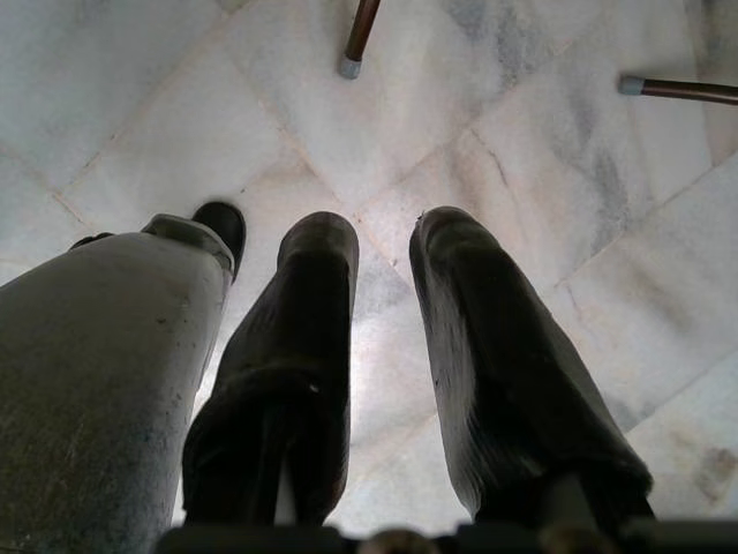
line length the floor at (x=138, y=104) to point (x=391, y=244) (mm): 363
point (x=544, y=488) depth value (mm): 71
point (x=290, y=96) / point (x=134, y=195) distance (mm): 232
the floor at (x=138, y=104) depth from viewpoint (mm): 569
depth reading for point (x=391, y=244) (mm): 654
